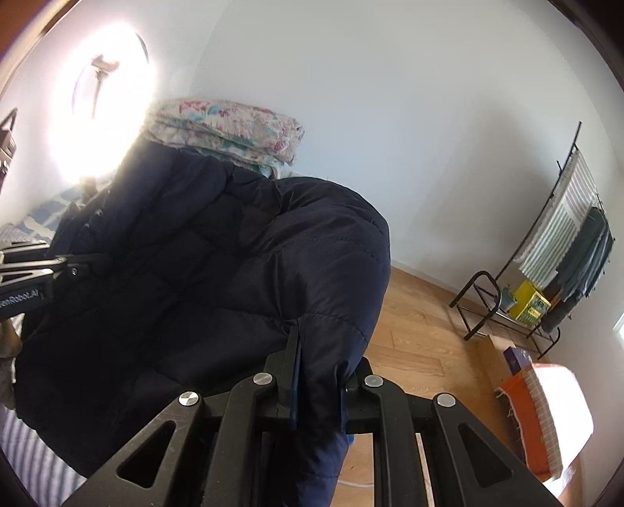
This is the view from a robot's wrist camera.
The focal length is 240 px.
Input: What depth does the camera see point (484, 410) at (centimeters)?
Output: 81.6 cm.
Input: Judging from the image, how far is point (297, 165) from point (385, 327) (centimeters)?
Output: About 95.0 cm apart.
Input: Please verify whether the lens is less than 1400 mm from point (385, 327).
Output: Yes.
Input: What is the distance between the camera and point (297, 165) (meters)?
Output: It's about 1.238 m away.
